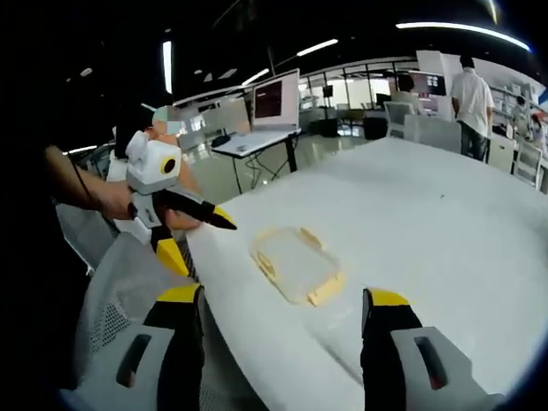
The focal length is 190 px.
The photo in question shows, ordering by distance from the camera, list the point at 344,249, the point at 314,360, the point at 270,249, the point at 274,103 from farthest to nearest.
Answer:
1. the point at 274,103
2. the point at 270,249
3. the point at 344,249
4. the point at 314,360

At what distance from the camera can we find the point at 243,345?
0.658ft

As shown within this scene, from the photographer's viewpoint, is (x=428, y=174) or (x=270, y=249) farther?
(x=428, y=174)

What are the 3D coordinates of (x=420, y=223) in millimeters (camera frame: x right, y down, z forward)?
(320, 39, 319)

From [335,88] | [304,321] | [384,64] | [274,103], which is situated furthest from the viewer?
[335,88]

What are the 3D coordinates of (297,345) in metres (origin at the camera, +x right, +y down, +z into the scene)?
(0.029, 0.180, 0.190)

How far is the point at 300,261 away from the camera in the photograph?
0.321m

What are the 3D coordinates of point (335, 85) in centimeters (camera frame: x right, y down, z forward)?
(173.6, -342.2, 432.3)

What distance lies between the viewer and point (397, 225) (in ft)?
1.106

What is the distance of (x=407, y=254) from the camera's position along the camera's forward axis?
26.6 centimetres

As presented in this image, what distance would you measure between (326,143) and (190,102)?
156.99 inches

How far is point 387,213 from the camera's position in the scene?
37.9 cm

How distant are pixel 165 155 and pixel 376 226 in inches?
16.00

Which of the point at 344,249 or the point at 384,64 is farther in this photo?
the point at 384,64

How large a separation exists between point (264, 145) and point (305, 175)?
0.188m

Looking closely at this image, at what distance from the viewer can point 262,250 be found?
37.0 cm

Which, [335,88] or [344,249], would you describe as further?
[335,88]

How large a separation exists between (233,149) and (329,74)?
5.404 m

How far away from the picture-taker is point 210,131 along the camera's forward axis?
4.728 metres

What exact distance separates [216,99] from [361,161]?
5.365 meters

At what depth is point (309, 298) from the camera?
24.8 cm

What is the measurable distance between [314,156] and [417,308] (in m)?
3.405

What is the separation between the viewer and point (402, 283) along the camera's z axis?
224 millimetres
